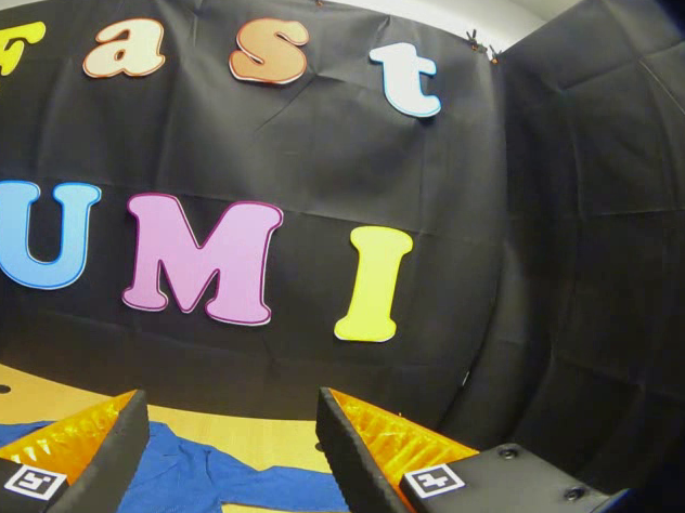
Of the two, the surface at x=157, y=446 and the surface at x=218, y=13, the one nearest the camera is the surface at x=157, y=446.
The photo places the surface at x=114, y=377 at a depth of 67.6 centimetres.
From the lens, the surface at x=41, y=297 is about 59.8 centimetres away.
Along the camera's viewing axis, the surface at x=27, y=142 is 53.2 centimetres out.
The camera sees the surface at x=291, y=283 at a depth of 75.7 centimetres.
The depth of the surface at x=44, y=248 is 58.8 centimetres.
